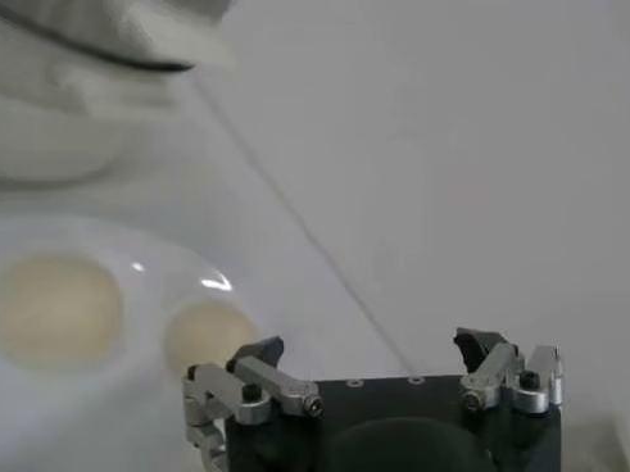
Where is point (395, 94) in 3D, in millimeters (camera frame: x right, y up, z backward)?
(105, 183, -543)

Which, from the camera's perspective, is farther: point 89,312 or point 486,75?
point 486,75

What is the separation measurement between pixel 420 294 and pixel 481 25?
1.117 feet

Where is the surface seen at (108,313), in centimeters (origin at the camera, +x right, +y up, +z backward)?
(-15.5, -5.9, -32.9)

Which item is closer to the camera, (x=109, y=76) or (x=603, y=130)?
(x=109, y=76)

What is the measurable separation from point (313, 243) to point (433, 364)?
24.8cm

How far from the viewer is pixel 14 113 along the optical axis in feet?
1.024

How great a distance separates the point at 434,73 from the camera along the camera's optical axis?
0.517 metres

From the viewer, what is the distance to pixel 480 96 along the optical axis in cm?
49.4

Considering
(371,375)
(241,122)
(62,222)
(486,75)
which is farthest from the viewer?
(241,122)

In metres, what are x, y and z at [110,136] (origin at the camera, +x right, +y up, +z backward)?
(-0.180, 0.088, -0.391)

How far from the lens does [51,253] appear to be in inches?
12.97

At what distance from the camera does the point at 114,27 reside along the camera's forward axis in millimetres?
276

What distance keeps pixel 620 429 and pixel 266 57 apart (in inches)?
26.24

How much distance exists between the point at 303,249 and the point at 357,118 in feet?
0.657

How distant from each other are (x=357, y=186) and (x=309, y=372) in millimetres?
259

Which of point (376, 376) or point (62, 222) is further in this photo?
point (376, 376)

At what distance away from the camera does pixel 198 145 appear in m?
0.596

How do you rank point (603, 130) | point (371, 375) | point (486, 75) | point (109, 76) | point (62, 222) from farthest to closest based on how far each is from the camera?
point (371, 375) > point (486, 75) > point (603, 130) > point (62, 222) > point (109, 76)

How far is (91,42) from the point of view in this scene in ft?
0.925

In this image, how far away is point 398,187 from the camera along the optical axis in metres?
0.559

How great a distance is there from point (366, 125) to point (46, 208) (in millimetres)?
376

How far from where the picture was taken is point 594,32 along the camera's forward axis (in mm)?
430
